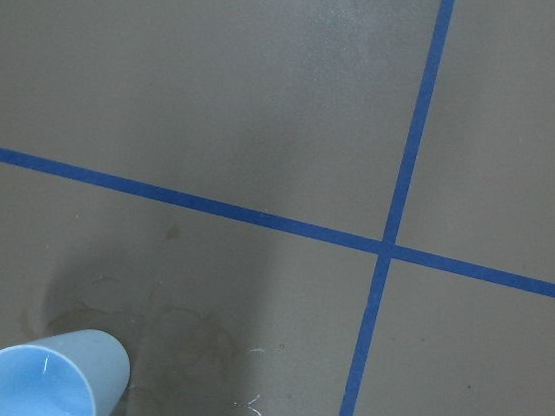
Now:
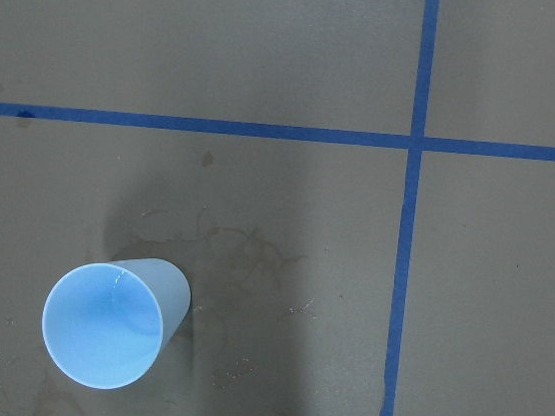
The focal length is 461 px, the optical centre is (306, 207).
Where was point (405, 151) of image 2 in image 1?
[375, 256]
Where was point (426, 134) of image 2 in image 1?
[397, 242]
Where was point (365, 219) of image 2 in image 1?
[326, 319]
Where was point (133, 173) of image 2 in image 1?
[89, 235]
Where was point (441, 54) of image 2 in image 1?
[422, 167]
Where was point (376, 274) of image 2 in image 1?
[329, 377]
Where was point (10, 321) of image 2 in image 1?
out of view
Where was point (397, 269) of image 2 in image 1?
[351, 375]
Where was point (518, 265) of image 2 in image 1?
[470, 387]
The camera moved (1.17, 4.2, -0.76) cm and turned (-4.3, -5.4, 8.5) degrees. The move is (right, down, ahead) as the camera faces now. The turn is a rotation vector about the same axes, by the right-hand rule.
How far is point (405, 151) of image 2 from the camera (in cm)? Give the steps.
Same point in image 1: (375, 256)
Lens distortion: small
Without the rotation = (375, 256) rotated by (4.3, 5.4, -8.5) degrees = (424, 208)
Shift in y = 208 − 151 = 57 px
Pixels from centre = 208 − 207 = 1 px
Depth = (focal length × move down − pixels from centre × move ahead) / shift = (461 × 4.2 − 1 × (-0.76)) / 57 = (1936.2 − (-0.76)) / 57 = 1936.96 / 57 = 34.0 cm
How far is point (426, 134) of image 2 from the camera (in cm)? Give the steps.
Same point in image 1: (397, 242)
Lens distortion: small
Without the rotation = (397, 242) rotated by (4.3, 5.4, -8.5) degrees = (445, 190)
Shift in y = 190 − 134 = 56 px
Pixels from centre = 190 − 207 = -17 px
Depth = (focal length × move down − pixels from centre × move ahead) / shift = (461 × 4.2 − (-17) × (-0.76)) / 56 = (1936.2 − 12.92) / 56 = 1923.28 / 56 = 34.3 cm
